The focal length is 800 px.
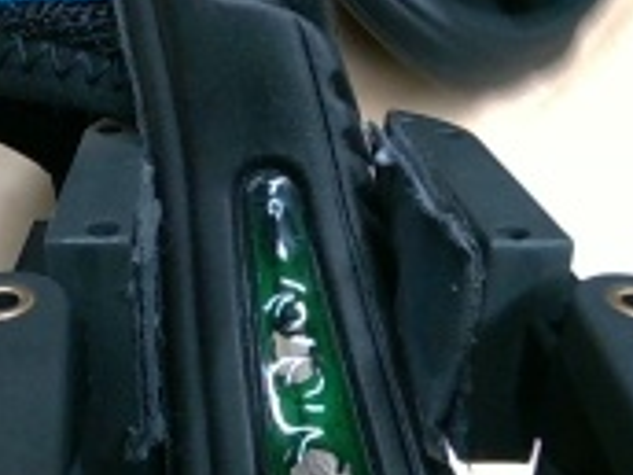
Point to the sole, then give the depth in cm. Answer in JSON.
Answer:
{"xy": [211, 34], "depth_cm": 9.9}

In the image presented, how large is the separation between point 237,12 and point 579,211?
132 millimetres

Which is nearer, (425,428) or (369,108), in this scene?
(425,428)

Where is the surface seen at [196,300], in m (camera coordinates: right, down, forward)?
(-0.013, 0.007, 0.088)

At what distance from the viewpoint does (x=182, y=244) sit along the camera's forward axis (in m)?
0.091

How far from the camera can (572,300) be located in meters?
0.082

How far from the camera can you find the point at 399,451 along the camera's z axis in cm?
8.2

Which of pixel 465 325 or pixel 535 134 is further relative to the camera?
pixel 535 134

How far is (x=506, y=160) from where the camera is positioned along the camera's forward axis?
206 mm

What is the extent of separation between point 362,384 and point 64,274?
0.107 ft

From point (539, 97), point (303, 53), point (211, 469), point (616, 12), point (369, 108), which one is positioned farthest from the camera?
point (616, 12)

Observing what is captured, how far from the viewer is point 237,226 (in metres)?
0.092

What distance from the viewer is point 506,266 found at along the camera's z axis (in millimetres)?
80

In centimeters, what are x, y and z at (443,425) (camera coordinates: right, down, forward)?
(1.3, 2.0, 8.7)

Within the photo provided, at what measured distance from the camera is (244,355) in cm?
8.6

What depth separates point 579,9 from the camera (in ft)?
0.597
